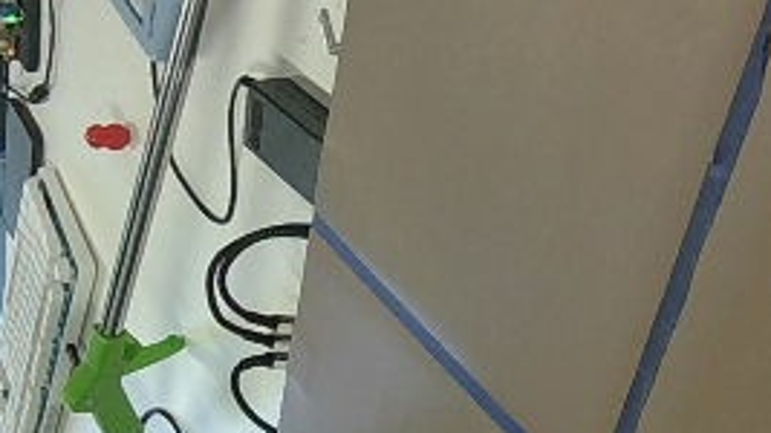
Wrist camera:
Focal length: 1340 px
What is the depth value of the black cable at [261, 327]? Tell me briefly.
I'd say 86.4cm.
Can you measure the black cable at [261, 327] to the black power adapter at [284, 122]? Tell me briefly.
Around 13.4cm, point to point.
